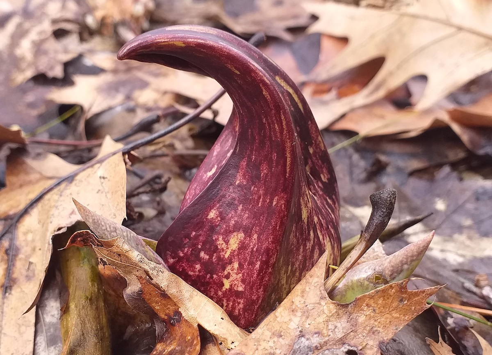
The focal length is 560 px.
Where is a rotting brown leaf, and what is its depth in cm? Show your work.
Pixel: (170, 286)
Endpoints: (74, 234), (242, 338)
Size in the image = sqrt((242 - 74)^2 + (338 - 234)^2) = 198 px
Real size: about 6.8 cm
Depth = focal length * real size / size in the image = 560 * 6.8 / 198 = 19.2 cm
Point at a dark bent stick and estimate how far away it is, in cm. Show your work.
Pixel: (368, 233)
Endpoints: (328, 295), (395, 189)
Size in the image = sqrt((395 - 328)^2 + (295 - 189)^2) = 125 px
Real size: about 4.4 cm
Depth = focal length * real size / size in the image = 560 * 4.4 / 125 = 19.7 cm
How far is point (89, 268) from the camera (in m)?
0.232
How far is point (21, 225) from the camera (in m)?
0.242
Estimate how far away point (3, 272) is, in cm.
22.5
